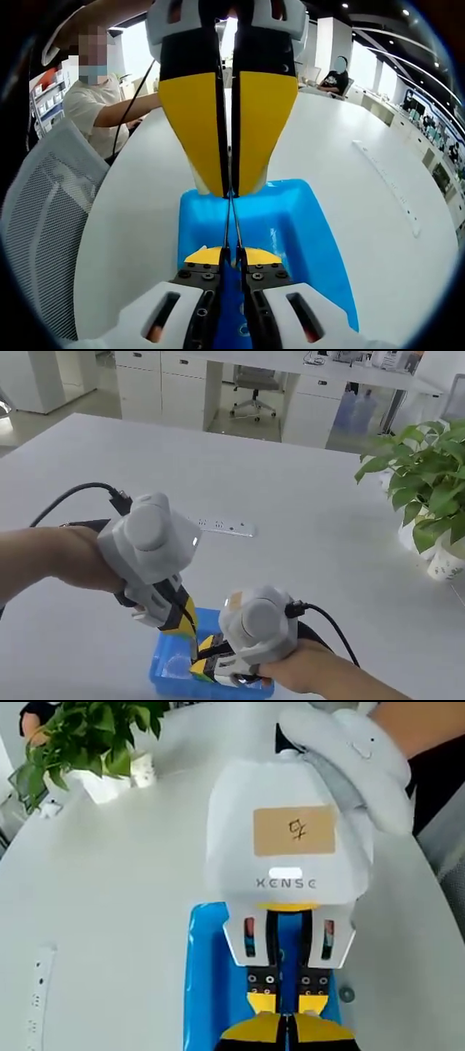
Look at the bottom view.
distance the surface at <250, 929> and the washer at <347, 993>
approximately 13.1 cm

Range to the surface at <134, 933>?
approximately 29.2 cm

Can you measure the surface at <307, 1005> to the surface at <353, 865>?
approximately 12.0 cm

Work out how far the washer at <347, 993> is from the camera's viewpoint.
approximately 19.8 cm

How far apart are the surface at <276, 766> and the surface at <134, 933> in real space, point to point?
approximately 27.5 cm

